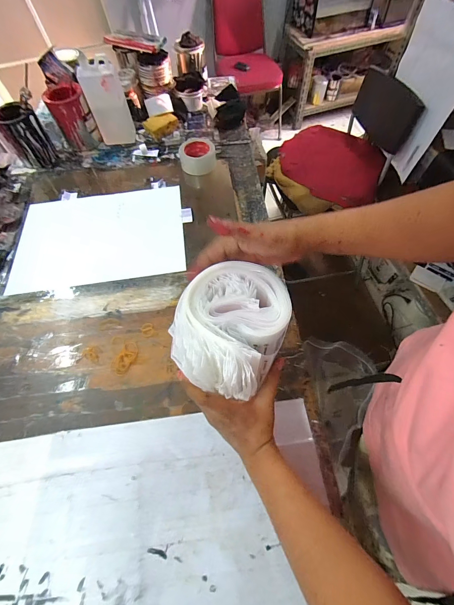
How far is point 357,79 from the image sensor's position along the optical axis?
7.060 ft

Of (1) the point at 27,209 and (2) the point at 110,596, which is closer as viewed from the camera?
(2) the point at 110,596

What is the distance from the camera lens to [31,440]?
0.527 metres

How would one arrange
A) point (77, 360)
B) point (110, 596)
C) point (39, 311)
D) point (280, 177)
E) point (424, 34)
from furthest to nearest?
point (280, 177) → point (424, 34) → point (39, 311) → point (77, 360) → point (110, 596)

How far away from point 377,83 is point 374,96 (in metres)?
0.040

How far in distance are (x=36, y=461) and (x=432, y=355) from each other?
2.032 ft

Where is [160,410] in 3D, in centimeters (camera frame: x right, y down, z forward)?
(-12.1, 19.5, 53.7)

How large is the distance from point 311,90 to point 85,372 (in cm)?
256.1

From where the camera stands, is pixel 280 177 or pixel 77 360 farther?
pixel 280 177

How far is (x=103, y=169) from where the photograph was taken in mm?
884

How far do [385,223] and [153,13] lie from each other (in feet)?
7.858

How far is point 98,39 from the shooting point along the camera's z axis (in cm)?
195.8

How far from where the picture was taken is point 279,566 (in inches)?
16.50

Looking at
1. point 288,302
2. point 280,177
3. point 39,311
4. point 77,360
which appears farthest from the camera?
point 280,177

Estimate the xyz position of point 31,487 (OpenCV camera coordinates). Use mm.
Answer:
(-317, 298, 487)

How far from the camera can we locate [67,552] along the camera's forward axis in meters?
0.444

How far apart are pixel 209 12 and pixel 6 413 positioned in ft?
8.433

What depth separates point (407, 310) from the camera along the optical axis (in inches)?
57.88

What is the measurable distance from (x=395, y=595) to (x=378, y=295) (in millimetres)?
1379

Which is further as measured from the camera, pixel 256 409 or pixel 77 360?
pixel 77 360

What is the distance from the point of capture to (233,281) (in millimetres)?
365

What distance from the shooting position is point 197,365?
1.051 ft

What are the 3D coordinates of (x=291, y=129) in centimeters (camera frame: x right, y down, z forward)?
(53.3, -142.8, 230.2)
